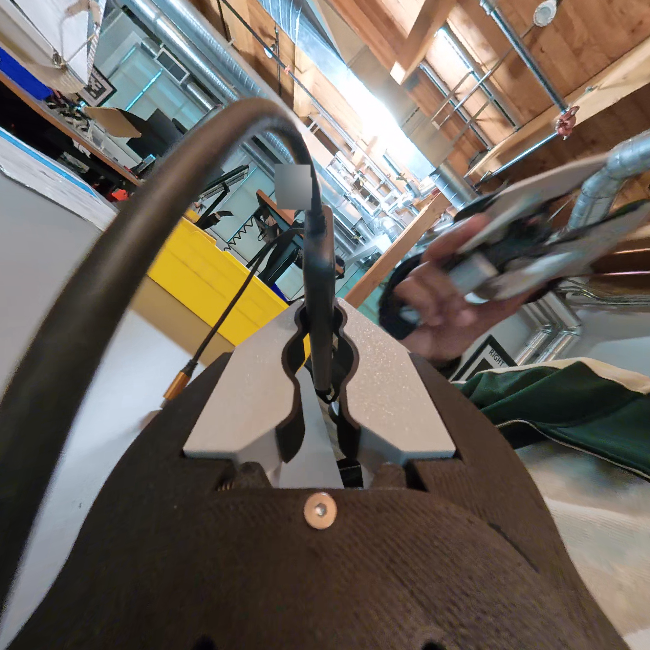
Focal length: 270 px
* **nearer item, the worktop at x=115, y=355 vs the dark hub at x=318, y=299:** dark hub
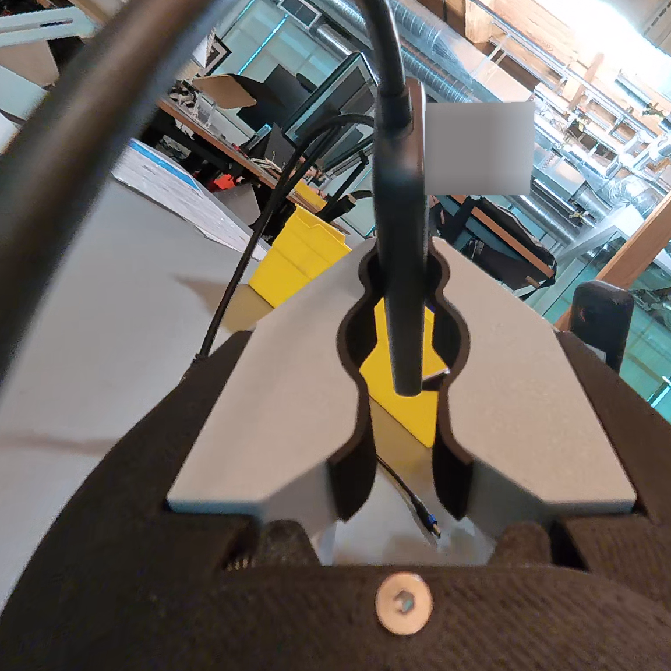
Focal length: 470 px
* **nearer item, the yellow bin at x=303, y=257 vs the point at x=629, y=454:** point at x=629, y=454
